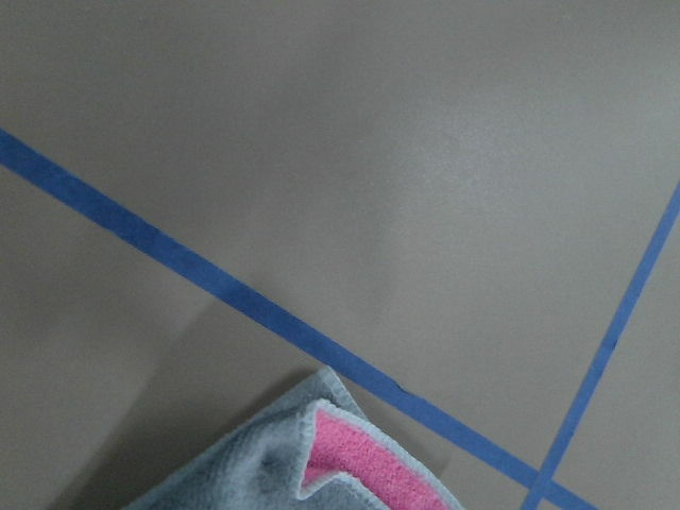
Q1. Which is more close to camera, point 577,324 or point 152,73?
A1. point 152,73

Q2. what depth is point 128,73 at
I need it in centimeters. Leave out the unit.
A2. 17.7

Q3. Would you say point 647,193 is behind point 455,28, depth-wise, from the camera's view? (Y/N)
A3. Y

